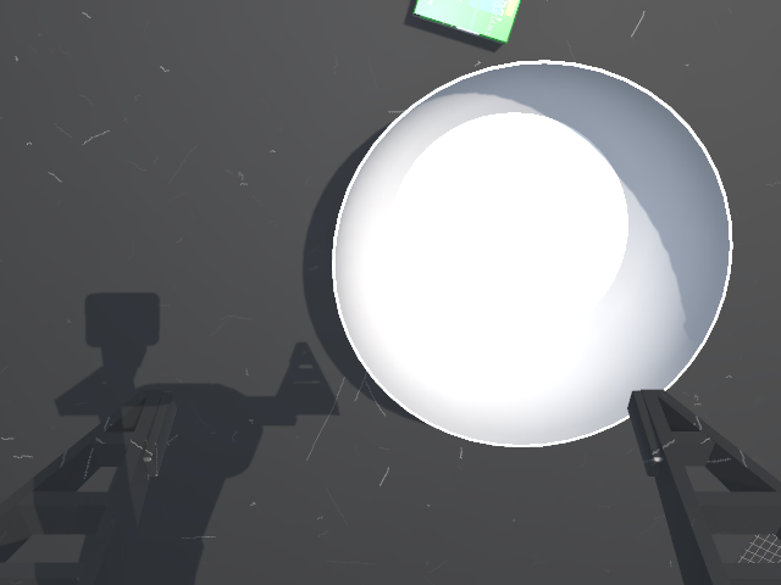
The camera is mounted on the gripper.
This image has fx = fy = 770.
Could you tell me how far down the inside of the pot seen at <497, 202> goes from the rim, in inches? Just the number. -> 3.4
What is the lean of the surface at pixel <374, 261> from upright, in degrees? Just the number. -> 30
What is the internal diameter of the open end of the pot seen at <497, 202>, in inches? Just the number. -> 8.4
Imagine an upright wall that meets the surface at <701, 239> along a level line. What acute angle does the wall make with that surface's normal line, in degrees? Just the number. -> 78
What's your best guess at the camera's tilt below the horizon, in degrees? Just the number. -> 73
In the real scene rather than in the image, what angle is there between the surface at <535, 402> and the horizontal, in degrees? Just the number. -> 72
